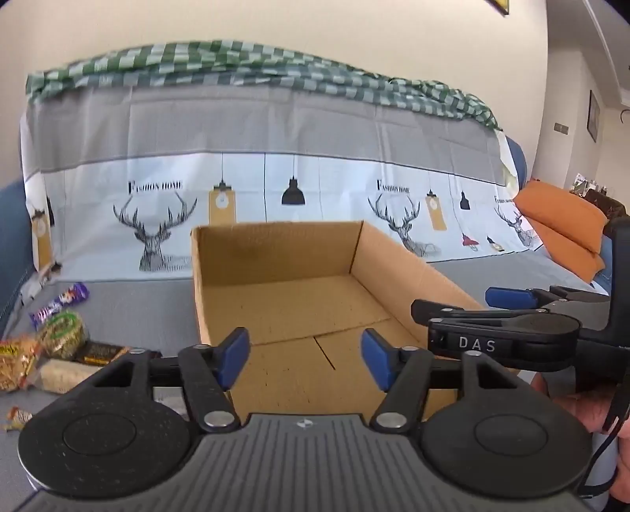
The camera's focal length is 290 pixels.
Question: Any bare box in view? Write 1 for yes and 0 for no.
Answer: 1

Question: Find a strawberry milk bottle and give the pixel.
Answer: I can't see the strawberry milk bottle here.

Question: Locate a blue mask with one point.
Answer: I can't spot any blue mask.

